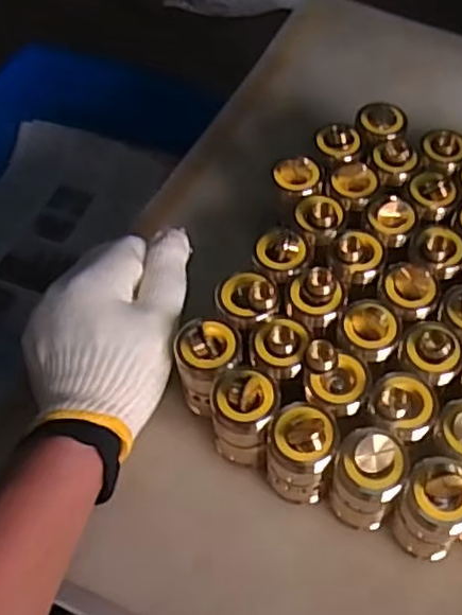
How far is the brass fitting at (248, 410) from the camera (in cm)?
40.2
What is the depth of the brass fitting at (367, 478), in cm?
38.9
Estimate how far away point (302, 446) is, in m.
0.38
